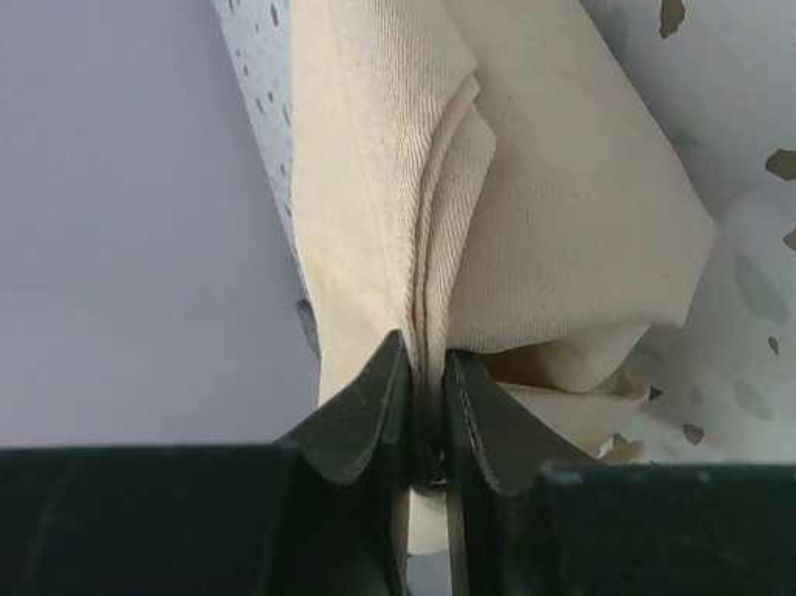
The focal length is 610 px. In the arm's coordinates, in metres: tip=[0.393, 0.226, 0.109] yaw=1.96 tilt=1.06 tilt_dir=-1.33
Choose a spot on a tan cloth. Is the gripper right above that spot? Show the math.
Tan cloth: at (494, 202)
Spot straight below the gripper: (703, 223)
Error right in the image: about -0.009 m
Error up in the image: about 0.028 m
Image right, in the arm's axes = (cos(yaw), sin(yaw)) = (cos(1.96), sin(1.96)) = (-0.379, 0.925)
Image up, in the arm's axes = (-sin(yaw), cos(yaw)) = (-0.925, -0.379)
Move = error right * image right + error up * image up = -0.009 * (-0.379, 0.925) + 0.028 * (-0.925, -0.379) = (-0.022, -0.019) m
Target = tip + move = (0.393, 0.226) + (-0.022, -0.019) = (0.371, 0.207) m
Distance to move = sqrt((-0.022)^2 + (-0.019)^2) = 0.029 m
Lined up (within 0.02 m)? 0.029 >= 0.02, so no
